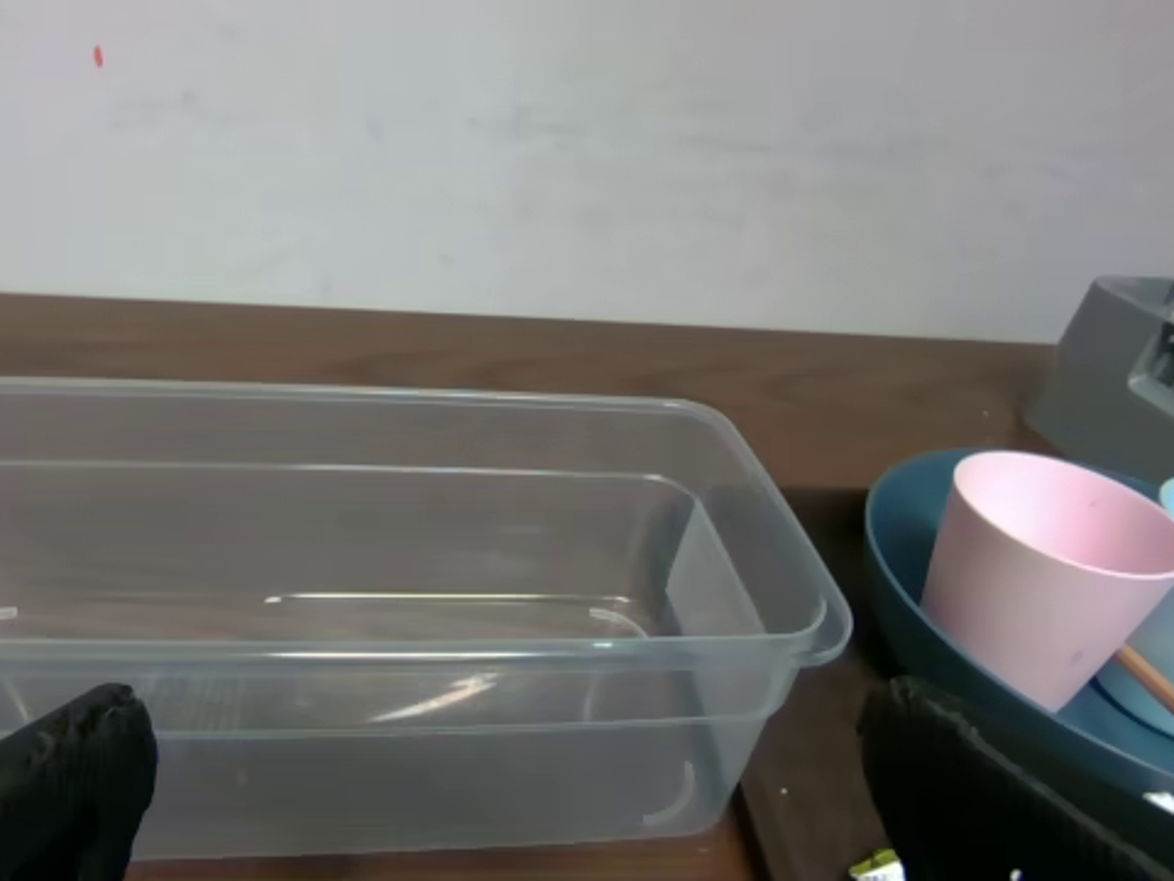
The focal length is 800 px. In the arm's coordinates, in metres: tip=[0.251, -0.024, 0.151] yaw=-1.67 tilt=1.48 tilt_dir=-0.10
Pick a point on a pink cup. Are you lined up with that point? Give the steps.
Pink cup: pixel (1048, 576)
Going straight down, the gripper lands: below the image
Offset right in the image ≈ 0.189 m
Offset up in the image ≈ 0.137 m
Image right, in the arm's axes = (cos(yaw), sin(yaw)) = (cos(-1.67), sin(-1.67)) = (-0.099, -0.995)
Image up, in the arm's axes = (-sin(yaw), cos(yaw)) = (0.995, -0.099)
Move = offset right * image right + offset up * image up = 0.189 * (-0.099, -0.995) + 0.137 * (0.995, -0.099) = (0.118, -0.202) m
Goal = tip + move = (0.251, -0.024) + (0.118, -0.202) = (0.369, -0.226) m
Distance to move = sqrt(0.118^2 + (-0.202)^2) = 0.234 m
Lined up (within 0.02 m)? 0.234 >= 0.02, so no
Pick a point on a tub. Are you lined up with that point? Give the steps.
Tub: pixel (280, 588)
Going straight down, the gripper lands: below the image
Offset right in the image ≈ -0.077 m
Offset up in the image ≈ 0.190 m
Image right, in the arm's axes = (cos(yaw), sin(yaw)) = (cos(-1.67), sin(-1.67)) = (-0.099, -0.995)
Image up, in the arm's axes = (-sin(yaw), cos(yaw)) = (0.995, -0.099)
Move = offset right * image right + offset up * image up = -0.077 * (-0.099, -0.995) + 0.190 * (0.995, -0.099) = (0.197, 0.058) m
Goal = tip + move = (0.251, -0.024) + (0.197, 0.058) = (0.448, 0.034) m
Distance to move = sqrt(0.197^2 + 0.058^2) = 0.205 m
Lined up (within 0.02 m)? 0.205 >= 0.02, so no
